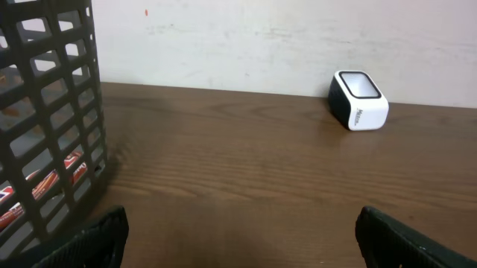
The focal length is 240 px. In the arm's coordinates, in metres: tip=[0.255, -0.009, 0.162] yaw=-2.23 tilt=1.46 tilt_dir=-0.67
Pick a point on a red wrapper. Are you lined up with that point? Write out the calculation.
Red wrapper: at (13, 213)
Spot straight below the gripper: below the image
Offset right in the image ≈ -0.157 m
Offset up in the image ≈ 0.052 m
Image right, in the arm's axes = (cos(yaw), sin(yaw)) = (cos(-2.23), sin(-2.23)) = (-0.612, -0.790)
Image up, in the arm's axes = (-sin(yaw), cos(yaw)) = (0.790, -0.612)
Move = offset right × image right + offset up × image up = -0.157 × (-0.612, -0.790) + 0.052 × (0.790, -0.612) = (0.137, 0.092) m
Target = tip + move = (0.255, -0.009) + (0.137, 0.092) = (0.392, 0.083) m
Length of the move = √(0.137² + 0.092²) = 0.165 m
Lined up (within 0.02 m)? 0.165 ≥ 0.02, so no
